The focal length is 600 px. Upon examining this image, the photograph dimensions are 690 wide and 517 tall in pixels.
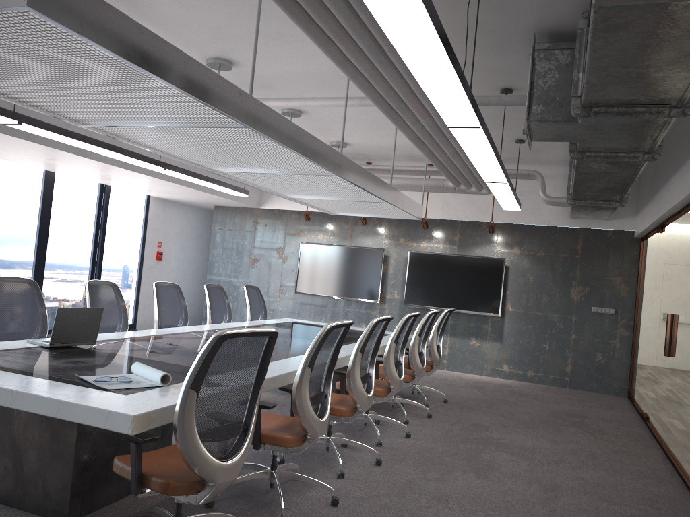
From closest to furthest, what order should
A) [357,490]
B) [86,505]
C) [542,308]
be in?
[86,505]
[357,490]
[542,308]

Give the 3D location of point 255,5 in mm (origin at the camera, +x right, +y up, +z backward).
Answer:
(-659, 1866, -4408)

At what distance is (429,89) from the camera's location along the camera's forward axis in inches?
124

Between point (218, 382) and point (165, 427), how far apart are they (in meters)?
1.34

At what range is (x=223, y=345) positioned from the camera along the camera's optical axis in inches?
104

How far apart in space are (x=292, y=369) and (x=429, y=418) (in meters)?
2.73

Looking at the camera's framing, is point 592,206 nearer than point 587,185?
No

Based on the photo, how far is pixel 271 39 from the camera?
503 centimetres

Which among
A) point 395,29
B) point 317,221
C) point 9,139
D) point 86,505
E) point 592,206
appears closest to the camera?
point 395,29

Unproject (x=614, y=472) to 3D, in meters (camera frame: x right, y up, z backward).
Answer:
(2.26, -1.80, -5.02)

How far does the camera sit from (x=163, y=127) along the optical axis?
406cm

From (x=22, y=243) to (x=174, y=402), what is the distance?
7.19 m

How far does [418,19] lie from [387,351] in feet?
11.2

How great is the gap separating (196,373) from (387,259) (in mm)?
8066

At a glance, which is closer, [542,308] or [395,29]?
[395,29]

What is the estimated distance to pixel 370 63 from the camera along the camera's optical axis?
3910mm

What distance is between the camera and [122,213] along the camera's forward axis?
10636 millimetres

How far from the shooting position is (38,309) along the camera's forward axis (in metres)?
4.78

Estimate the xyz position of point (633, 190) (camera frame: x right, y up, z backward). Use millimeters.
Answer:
(4441, 1044, -9213)

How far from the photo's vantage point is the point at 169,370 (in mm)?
3668

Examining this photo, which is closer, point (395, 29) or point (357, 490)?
point (395, 29)

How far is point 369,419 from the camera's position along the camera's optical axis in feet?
17.7

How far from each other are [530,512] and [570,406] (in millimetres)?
4274
